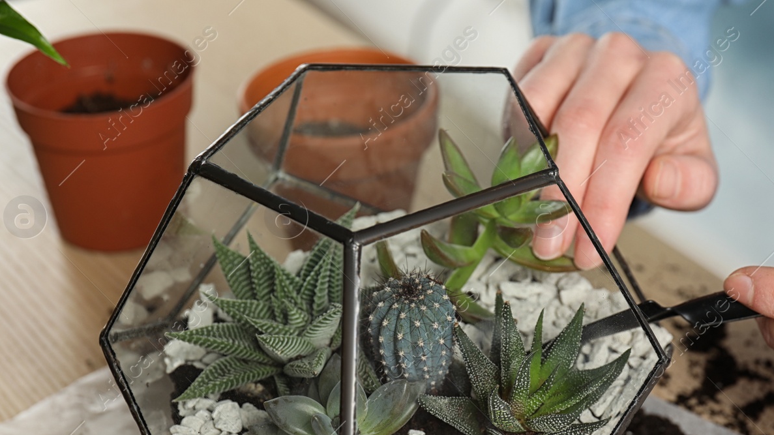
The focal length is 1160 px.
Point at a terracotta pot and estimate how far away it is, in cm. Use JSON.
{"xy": [113, 143], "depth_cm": 54.7}
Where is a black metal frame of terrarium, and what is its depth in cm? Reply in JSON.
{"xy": [351, 327], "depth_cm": 34.6}
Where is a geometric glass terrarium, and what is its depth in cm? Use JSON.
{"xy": [377, 344], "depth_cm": 37.2}
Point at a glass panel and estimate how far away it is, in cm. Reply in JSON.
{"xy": [510, 383], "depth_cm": 39.0}
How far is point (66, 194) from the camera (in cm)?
56.4
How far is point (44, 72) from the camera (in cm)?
58.3
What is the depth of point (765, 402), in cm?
51.5
